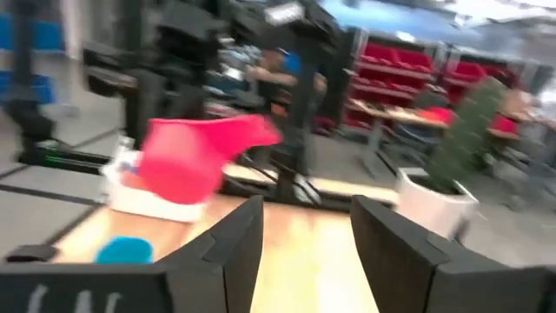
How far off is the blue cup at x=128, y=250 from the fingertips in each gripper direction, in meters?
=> 0.233 metres left; 0.214 metres down; 0.238 metres forward.
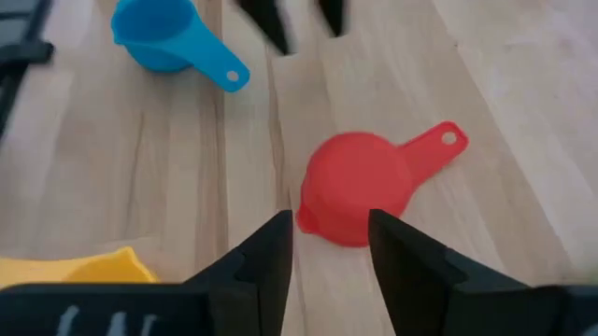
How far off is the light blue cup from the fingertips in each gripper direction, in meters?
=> 0.116 metres left; 0.068 metres up; 0.165 metres forward.
